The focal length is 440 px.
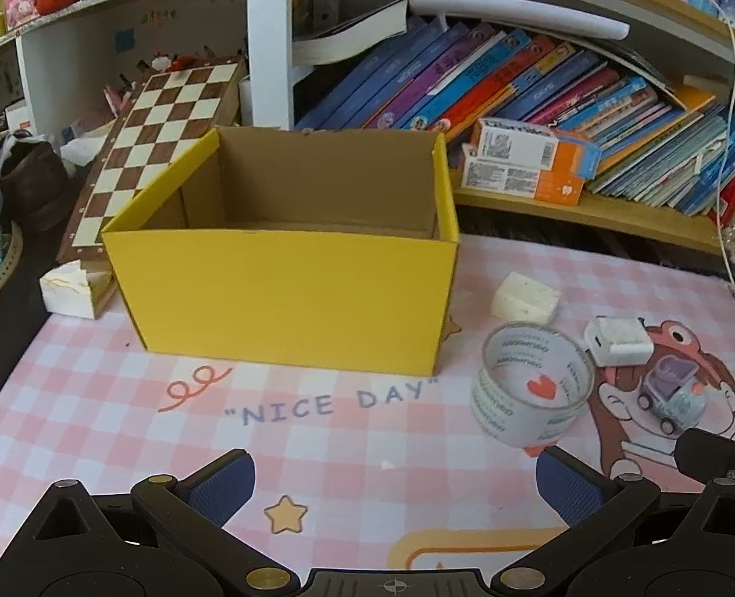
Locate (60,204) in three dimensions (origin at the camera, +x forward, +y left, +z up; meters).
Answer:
(0.394, 0.347, 0.116)

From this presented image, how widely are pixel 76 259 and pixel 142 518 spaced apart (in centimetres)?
38.8

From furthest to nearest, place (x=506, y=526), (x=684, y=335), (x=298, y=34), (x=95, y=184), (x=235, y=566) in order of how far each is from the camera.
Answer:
(x=298, y=34)
(x=95, y=184)
(x=684, y=335)
(x=506, y=526)
(x=235, y=566)

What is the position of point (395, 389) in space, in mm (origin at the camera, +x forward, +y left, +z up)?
(309, -20, -66)

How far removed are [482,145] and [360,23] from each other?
0.187 metres

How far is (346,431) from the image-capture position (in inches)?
11.04

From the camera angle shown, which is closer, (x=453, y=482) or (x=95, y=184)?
(x=453, y=482)

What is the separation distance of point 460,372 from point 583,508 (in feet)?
0.746

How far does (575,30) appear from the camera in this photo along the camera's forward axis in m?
0.341

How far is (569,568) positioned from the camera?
0.055 meters

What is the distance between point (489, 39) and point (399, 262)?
339 mm

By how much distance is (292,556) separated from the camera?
0.696ft

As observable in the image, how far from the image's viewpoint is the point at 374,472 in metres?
0.257

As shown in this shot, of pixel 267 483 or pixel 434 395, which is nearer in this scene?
pixel 267 483

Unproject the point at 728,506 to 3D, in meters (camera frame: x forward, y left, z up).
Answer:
(0.061, -0.077, -0.042)

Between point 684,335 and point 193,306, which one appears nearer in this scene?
point 193,306

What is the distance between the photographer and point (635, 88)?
40.8cm

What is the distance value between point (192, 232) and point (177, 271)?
0.117 feet

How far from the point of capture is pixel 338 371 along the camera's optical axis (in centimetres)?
32.1

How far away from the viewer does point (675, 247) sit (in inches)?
24.55

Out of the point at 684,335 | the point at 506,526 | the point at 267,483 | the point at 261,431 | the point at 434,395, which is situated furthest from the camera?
the point at 684,335

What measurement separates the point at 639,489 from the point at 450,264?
0.611 feet

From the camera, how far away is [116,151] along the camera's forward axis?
41.6 centimetres
